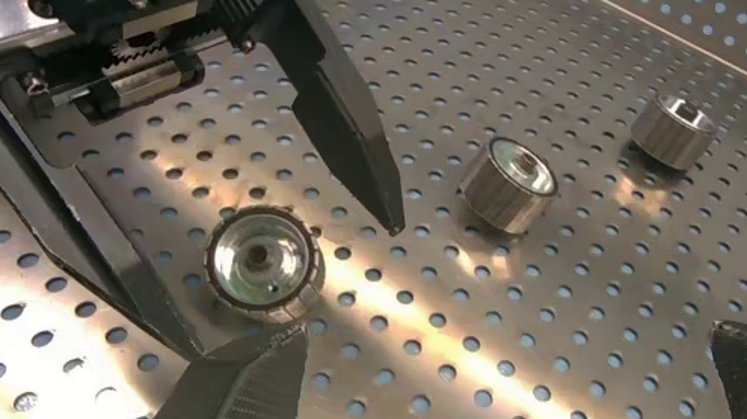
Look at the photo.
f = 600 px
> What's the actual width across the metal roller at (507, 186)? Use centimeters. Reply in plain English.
I'd estimate 3.7cm.
